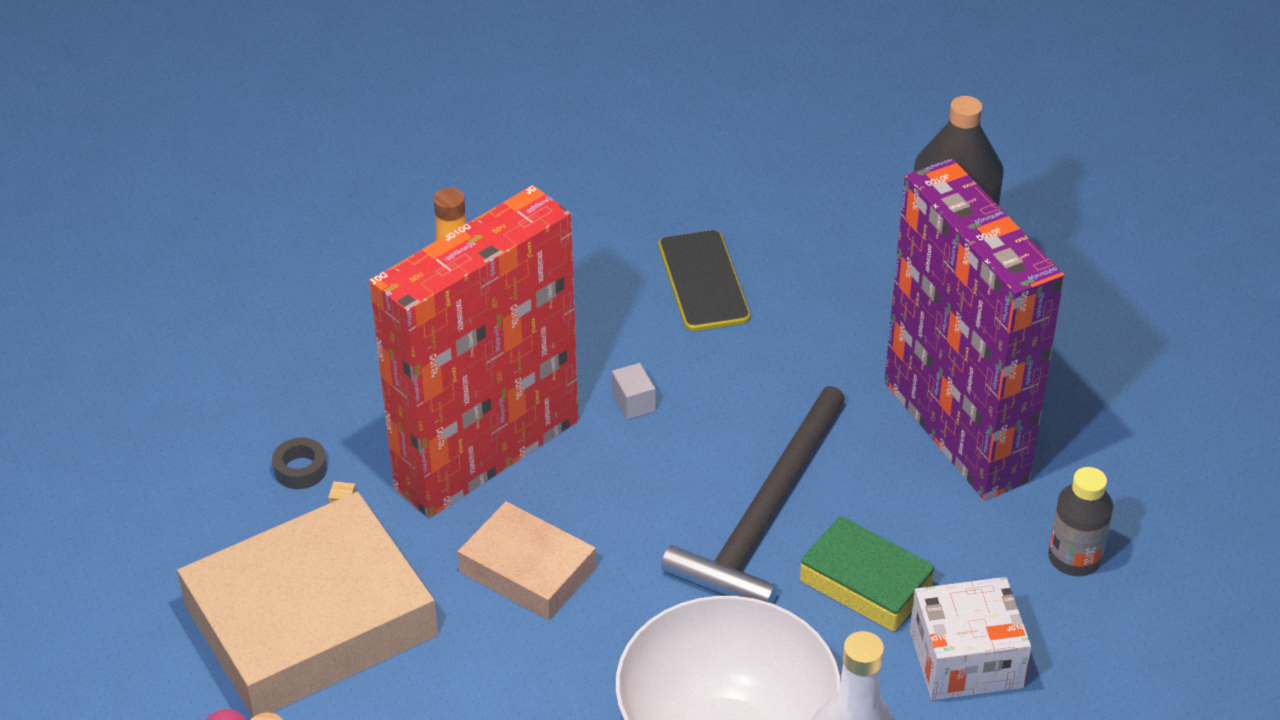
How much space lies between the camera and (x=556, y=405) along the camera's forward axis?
230.8 cm

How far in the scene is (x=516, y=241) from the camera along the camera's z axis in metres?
2.12

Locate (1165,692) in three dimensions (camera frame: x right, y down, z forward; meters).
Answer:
(0.481, 0.304, 2.105)

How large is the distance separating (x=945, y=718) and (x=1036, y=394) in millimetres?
328

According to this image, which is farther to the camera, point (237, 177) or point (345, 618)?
point (237, 177)

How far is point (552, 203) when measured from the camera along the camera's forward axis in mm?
2162

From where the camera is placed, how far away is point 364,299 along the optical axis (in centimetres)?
248.4

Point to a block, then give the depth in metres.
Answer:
[633,391], 2.333 metres

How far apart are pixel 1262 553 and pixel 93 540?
113.4 cm

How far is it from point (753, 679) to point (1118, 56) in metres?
1.06

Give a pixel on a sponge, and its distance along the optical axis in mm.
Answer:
[865,572], 2166 mm

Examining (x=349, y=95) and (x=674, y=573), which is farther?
(x=349, y=95)

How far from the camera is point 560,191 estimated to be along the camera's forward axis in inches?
102.73

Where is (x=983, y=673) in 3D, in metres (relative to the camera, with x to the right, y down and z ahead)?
(0.311, 0.284, 2.083)

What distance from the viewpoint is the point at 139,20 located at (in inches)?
111.97

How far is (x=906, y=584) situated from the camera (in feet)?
7.07

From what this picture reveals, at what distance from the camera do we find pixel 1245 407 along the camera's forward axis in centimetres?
236.2

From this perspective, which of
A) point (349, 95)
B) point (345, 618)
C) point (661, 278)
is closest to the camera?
point (345, 618)

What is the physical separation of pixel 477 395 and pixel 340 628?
26.4 centimetres
